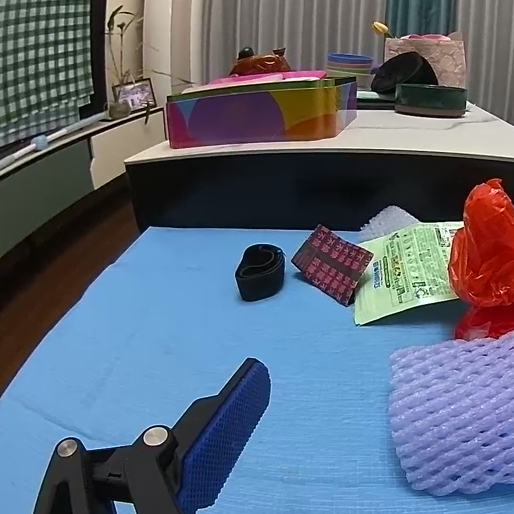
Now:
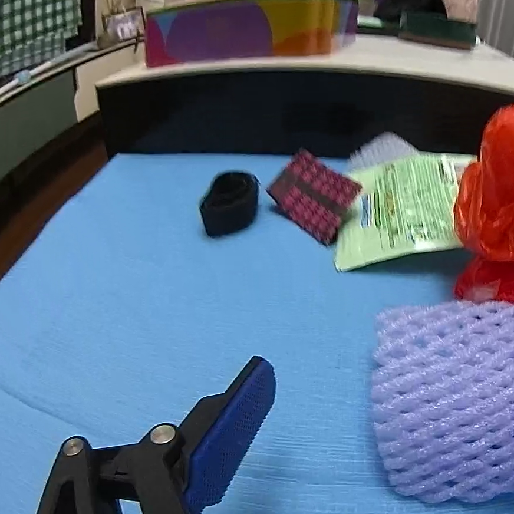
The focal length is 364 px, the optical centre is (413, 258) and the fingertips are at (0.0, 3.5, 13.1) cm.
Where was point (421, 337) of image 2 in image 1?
[424, 367]
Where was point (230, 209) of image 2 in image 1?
[260, 277]
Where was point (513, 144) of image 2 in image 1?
[486, 213]
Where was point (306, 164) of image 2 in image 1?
[324, 237]
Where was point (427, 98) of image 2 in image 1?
[423, 172]
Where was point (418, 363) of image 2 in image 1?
[423, 385]
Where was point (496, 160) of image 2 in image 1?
[475, 227]
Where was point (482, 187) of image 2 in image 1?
[467, 248]
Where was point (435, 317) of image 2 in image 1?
[435, 352]
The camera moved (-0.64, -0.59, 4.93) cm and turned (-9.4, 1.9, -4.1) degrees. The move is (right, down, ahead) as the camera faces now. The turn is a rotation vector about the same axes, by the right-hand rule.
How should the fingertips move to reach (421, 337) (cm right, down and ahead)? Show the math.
Same point in image 1: (424, 367)
Lens distortion: too large to triangulate
Depth ≈ 15.2 cm
Right of the camera = (x − centre x) × depth ÷ focal length = (421 − 413) × 15.2 ÷ 364 = 0.3 cm
Down from the camera = (y − centre y) × depth ÷ focal length = (337 − 258) × 15.2 ÷ 364 = 3.3 cm
From the fingertips = (right, down, depth) − fingertips = (0.3, 3.3, 15.2) − (0.0, 3.5, 13.1) = (0.3, -0.2, 2.1) cm
Is that point where the fingertips would close? no
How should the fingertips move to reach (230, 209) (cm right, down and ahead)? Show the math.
Same point in image 1: (260, 277)
Lens distortion: too large to triangulate
Depth ≈ 23.7 cm
Right of the camera ≈ -13.3 cm
Down from the camera ≈ -3.6 cm
From the fingertips = (right, down, depth) − fingertips = (-13.3, -3.6, 23.7) − (0.0, 3.5, 13.1) = (-13.3, -7.1, 10.6) cm
Is that point where the fingertips would close? no
